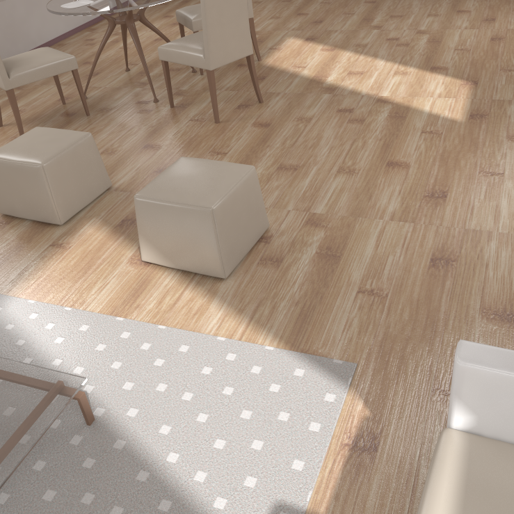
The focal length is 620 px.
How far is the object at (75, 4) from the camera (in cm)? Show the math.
Endpoints: (60, 6), (92, 0)
True size ≈ 24.7 cm
Apparent size = √((92 - 60)² + (6 - 0)²) = 33 px
Depth = focal length × true size / apparent size = 620 × 24.7 / 33 = 464.1 cm
